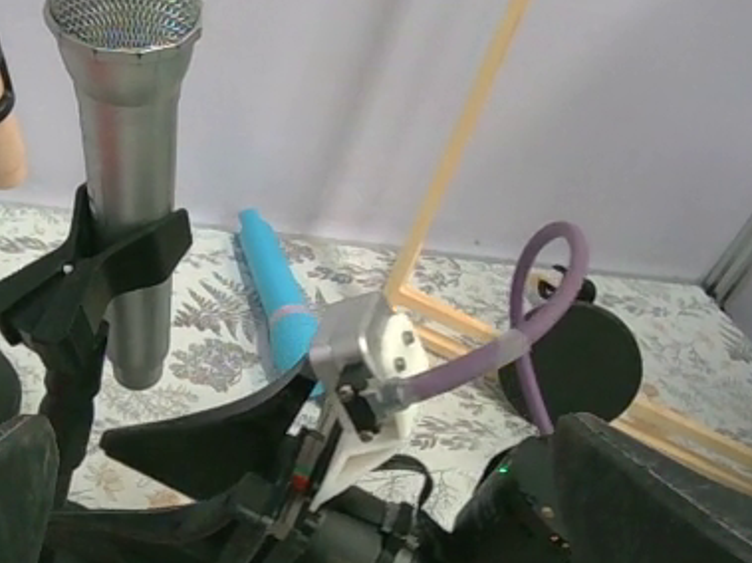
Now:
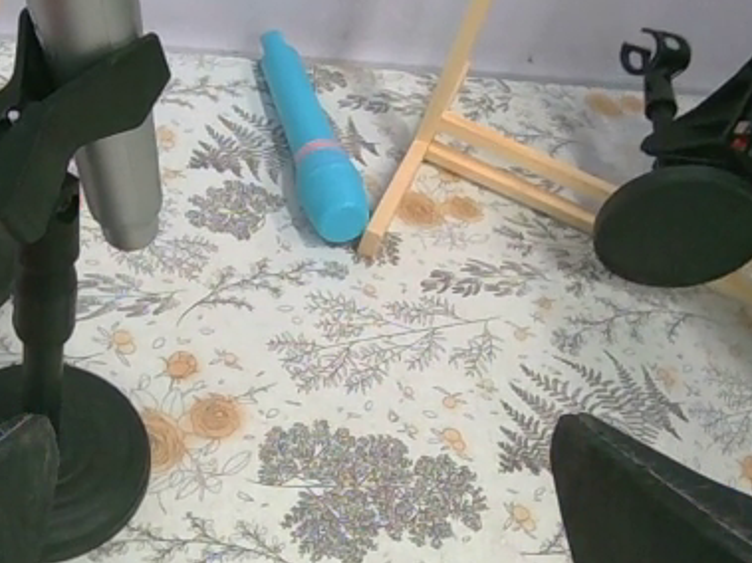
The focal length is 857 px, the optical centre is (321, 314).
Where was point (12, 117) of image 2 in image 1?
[67, 270]
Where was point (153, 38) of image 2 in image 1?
[183, 212]
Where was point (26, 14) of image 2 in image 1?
[83, 190]
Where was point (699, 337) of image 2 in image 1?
hidden
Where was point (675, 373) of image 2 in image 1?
hidden
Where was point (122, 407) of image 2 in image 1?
hidden
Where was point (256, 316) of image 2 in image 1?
hidden
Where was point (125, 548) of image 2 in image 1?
out of view
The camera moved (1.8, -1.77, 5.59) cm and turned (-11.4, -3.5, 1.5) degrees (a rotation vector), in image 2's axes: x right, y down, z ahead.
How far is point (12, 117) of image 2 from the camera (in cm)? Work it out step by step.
Match in image 1: (67, 270)
Lens distortion: small
Corrected for the turn = (67, 270) rotated by (11.4, 3.5, -1.5) degrees = (113, 103)
Disparity in x = 113 - 12 = 101 px
Pixels from centre = 113 - 321 = -208 px
Depth = (focal length * move right - pixels from centre * move ahead) / disparity = (857 * 1.8 - (-208) * 5.59) / 101 = (1542.6 - (-1162.72)) / 101 = 2705.32 / 101 = 26.8 cm
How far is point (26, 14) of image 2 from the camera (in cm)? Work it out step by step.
Match in image 1: (83, 190)
Lens distortion: small
Corrected for the turn = (83, 190) rotated by (11.4, 3.5, -1.5) degrees = (123, 18)
Disparity in x = 123 - 26 = 97 px
Pixels from centre = 123 - 321 = -198 px
Depth = (focal length * move right - pixels from centre * move ahead) / disparity = (857 * 1.8 - (-198) * 5.59) / 97 = (1542.6 - (-1106.82)) / 97 = 2649.42 / 97 = 27.3 cm
